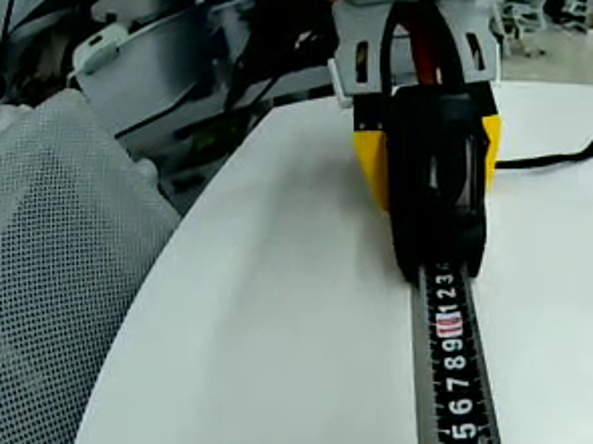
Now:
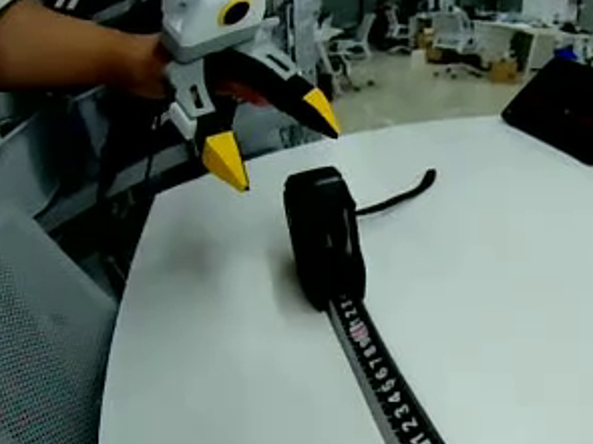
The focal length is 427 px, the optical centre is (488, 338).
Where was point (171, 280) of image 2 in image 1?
[249, 200]
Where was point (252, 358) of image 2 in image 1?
[300, 326]
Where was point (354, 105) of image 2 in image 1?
[521, 71]
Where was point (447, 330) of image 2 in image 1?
[586, 359]
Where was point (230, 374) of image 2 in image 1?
[265, 341]
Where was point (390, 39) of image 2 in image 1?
[567, 13]
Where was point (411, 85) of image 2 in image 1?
[583, 63]
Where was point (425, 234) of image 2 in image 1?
[581, 210]
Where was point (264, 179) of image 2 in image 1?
hidden
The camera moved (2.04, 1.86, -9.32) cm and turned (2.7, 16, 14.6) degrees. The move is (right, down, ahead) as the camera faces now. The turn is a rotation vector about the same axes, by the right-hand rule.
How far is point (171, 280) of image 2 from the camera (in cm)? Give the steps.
Same point in image 1: (249, 200)
Lens distortion: too large to triangulate
Estimated depth ≈ 30.6 cm
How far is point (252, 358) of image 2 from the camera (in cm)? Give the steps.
Same point in image 1: (300, 326)
Lens distortion: too large to triangulate
Estimated depth ≈ 25.0 cm
